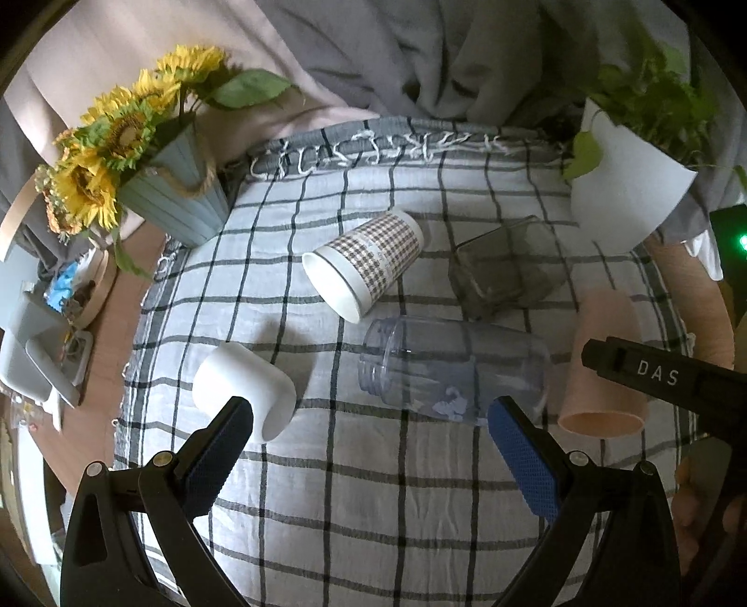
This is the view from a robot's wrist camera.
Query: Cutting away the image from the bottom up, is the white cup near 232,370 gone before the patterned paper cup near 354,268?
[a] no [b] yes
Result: [b]
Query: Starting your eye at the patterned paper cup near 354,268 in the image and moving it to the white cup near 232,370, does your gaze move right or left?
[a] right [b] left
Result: [b]
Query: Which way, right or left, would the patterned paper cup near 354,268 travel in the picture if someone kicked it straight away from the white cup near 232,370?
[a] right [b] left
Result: [a]
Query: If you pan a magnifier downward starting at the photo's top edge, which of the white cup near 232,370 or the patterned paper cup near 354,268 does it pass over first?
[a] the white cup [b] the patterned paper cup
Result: [b]
